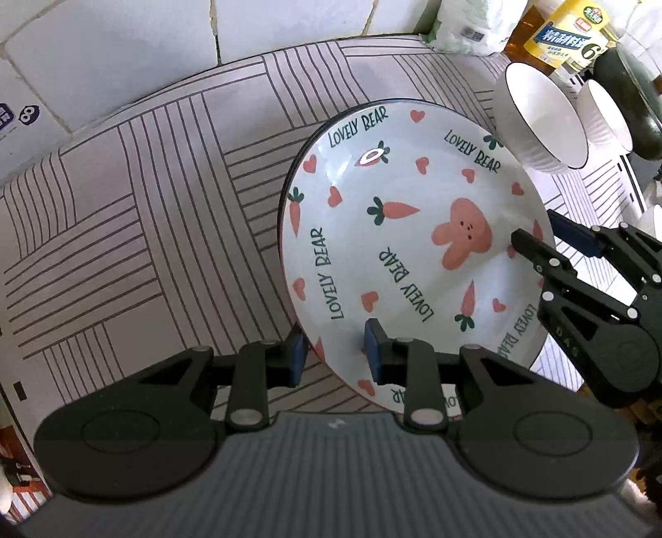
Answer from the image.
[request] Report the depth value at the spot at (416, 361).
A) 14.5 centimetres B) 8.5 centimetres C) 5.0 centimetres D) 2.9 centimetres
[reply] B
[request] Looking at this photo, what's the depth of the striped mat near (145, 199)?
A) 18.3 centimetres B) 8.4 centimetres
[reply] A
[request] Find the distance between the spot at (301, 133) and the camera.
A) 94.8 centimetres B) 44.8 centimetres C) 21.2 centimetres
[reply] C
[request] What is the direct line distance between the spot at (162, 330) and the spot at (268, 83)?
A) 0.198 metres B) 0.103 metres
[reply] A
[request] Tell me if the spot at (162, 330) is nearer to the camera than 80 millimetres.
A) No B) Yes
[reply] A
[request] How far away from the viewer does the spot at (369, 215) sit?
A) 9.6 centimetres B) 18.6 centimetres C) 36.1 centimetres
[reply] B
